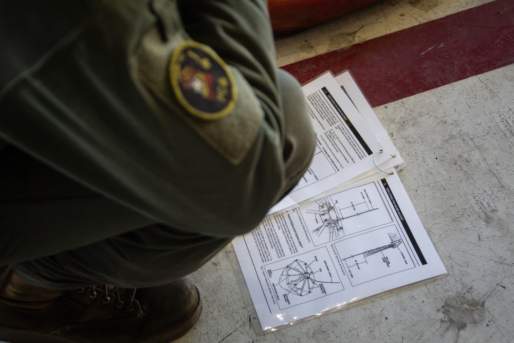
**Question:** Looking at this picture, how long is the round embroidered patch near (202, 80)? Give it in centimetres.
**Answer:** I'd say 8.8 centimetres.

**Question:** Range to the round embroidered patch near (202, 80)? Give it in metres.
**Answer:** About 0.608 metres from the camera.

